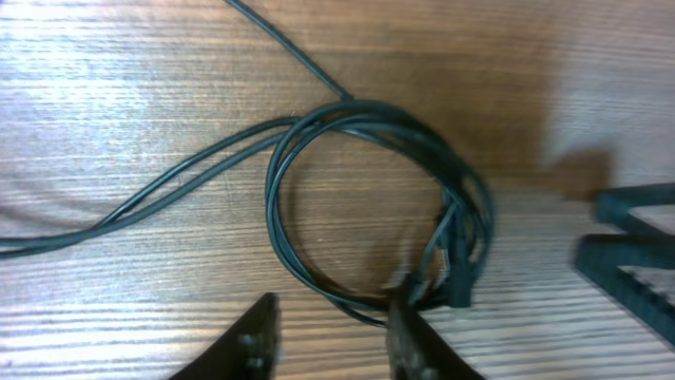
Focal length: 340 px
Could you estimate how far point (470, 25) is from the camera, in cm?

roughly 16.1 cm

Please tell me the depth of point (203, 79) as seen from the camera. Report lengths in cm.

roughly 14.9 cm

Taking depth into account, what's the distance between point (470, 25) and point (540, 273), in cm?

roughly 14.1 cm

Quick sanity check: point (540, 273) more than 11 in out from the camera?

no

